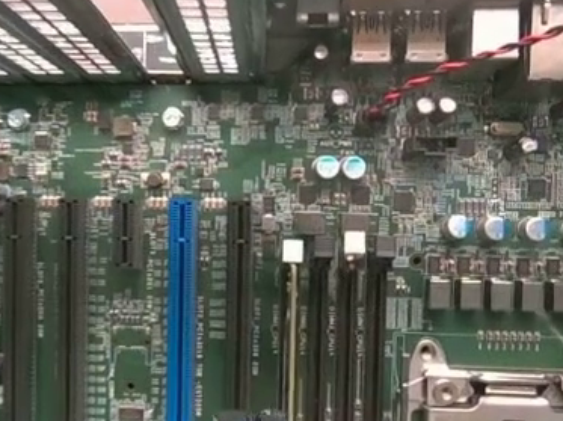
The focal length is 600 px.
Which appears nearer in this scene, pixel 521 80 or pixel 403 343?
pixel 521 80

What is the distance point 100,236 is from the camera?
21.6 cm

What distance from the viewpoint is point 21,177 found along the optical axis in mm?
214

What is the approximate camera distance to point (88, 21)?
0.151m

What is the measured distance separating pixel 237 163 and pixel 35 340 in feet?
0.331

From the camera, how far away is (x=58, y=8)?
0.140 m

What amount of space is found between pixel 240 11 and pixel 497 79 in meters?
0.108

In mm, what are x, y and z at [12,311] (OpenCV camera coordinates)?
(-98, 37, 206)

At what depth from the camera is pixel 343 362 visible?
0.702 ft

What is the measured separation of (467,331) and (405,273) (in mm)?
30

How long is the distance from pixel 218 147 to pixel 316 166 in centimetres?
3.7

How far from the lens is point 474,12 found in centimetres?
19.2

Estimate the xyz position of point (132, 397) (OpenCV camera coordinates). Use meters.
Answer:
(-0.056, 0.070, 0.215)

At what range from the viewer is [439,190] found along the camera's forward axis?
21.9cm

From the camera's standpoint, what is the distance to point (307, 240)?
214 millimetres

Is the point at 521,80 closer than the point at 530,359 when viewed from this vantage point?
Yes

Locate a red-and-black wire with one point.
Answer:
(523, 41)

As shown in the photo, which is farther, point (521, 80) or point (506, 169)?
point (506, 169)
